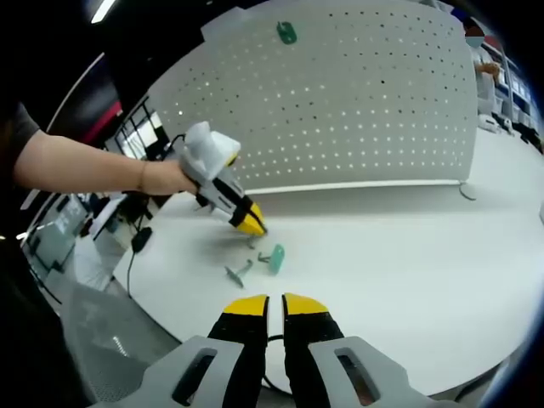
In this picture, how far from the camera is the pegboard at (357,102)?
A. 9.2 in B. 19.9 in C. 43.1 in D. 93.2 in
A. 9.2 in
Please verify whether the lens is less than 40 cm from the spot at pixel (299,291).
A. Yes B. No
A. Yes
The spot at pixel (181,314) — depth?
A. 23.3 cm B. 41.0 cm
A. 23.3 cm
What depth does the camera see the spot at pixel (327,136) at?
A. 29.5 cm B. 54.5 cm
A. 29.5 cm
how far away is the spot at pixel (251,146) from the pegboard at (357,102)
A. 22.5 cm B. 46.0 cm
A. 22.5 cm
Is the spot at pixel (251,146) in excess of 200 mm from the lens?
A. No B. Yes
B. Yes
